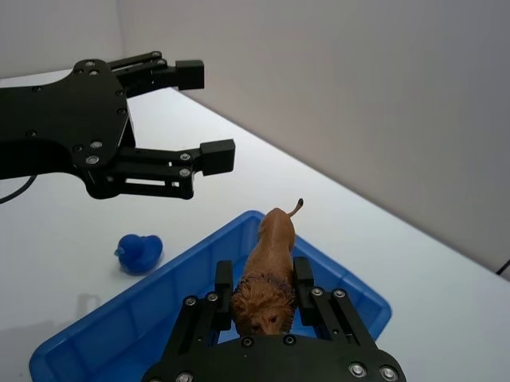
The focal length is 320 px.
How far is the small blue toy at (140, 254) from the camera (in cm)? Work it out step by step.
Actual size ≈ 5.1 cm
Edge pixels: (115, 253), (161, 255)
Size in the image = sqrt((161 - 115)^2 + (255 - 253)^2) = 46 px
Distance from the camera = focal length * actual size / size in the image = 320 * 5.1 / 46 = 35.5 cm
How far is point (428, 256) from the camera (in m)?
0.438
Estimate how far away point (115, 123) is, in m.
0.159
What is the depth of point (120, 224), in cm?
42.3
